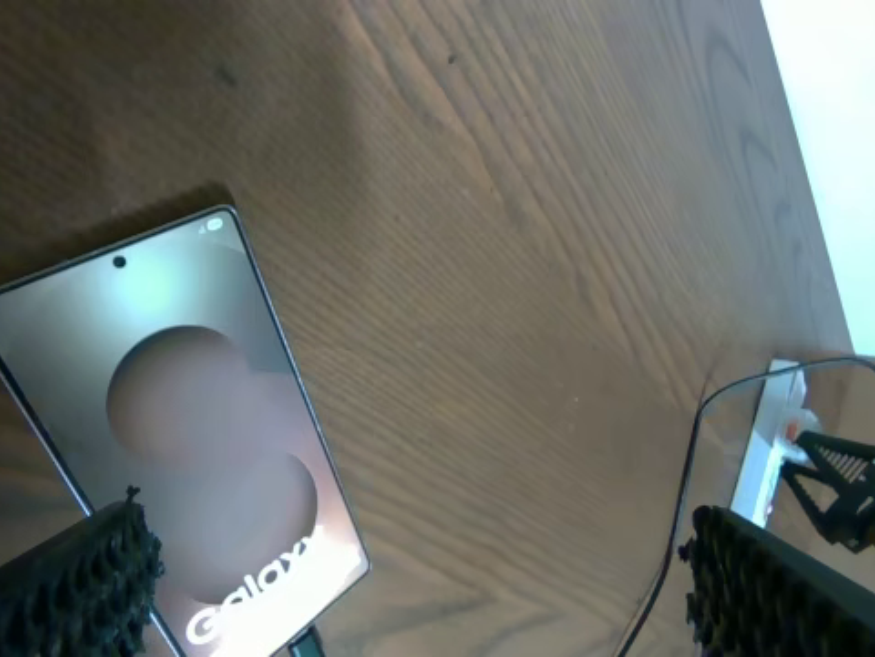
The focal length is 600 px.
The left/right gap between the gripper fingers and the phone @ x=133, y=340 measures 0.09 m left.
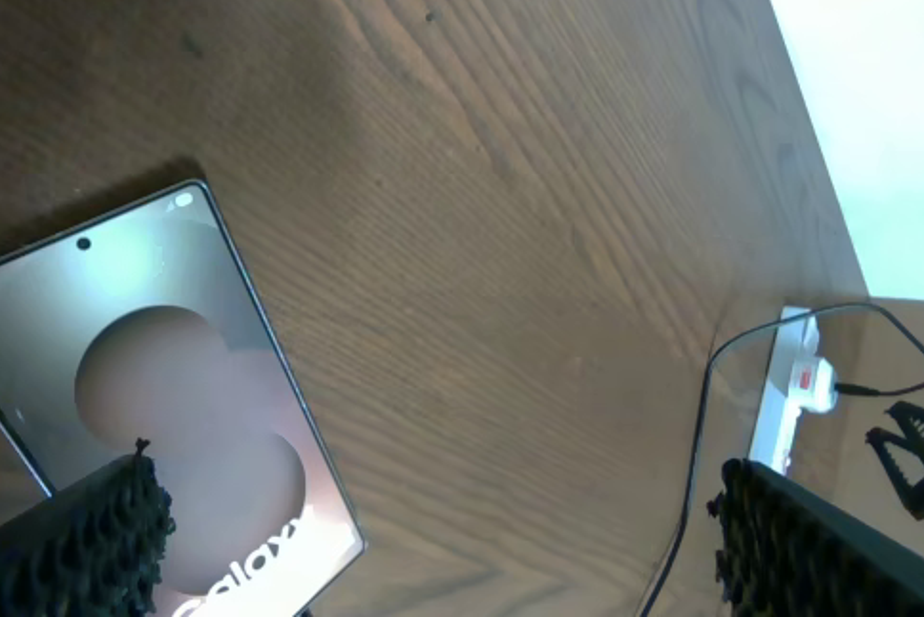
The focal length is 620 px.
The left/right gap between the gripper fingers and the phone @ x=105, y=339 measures 0.10 m left.
